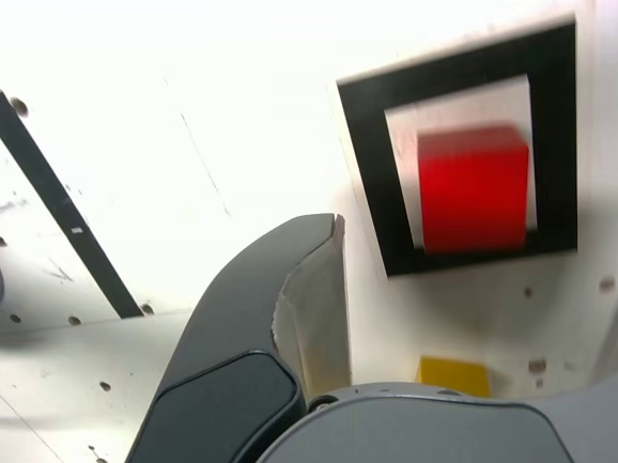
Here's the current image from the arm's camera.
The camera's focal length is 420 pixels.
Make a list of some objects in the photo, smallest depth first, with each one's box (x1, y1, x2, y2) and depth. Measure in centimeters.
1. red cube: [418, 125, 529, 252]; 15.6 cm
2. yellow block: [416, 356, 491, 397]; 25.3 cm

